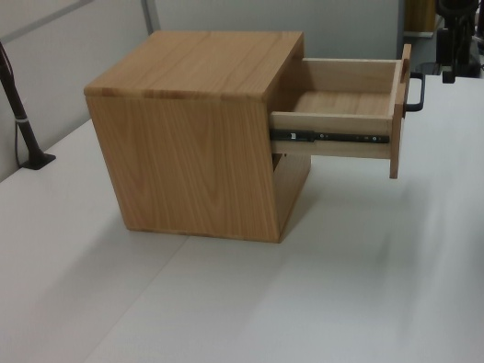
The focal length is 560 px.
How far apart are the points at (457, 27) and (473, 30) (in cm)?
10.2
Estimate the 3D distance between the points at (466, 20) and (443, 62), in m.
0.097
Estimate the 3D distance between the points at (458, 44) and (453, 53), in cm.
1.8
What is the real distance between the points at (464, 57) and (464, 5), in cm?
14.2
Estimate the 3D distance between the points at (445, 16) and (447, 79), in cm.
10.8
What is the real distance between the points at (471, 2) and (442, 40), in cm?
7.7
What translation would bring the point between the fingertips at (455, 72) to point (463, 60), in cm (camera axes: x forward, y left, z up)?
2.4, -2.1, 2.9
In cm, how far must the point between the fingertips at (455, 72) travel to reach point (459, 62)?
4.4
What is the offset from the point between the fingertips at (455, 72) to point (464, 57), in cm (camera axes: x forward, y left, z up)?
2.0, -2.2, 3.3
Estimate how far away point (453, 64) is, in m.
0.992
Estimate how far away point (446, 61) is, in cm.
96.9
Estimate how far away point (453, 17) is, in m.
0.957
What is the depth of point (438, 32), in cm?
95.3
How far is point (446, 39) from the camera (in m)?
0.951
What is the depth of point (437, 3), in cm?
96.5
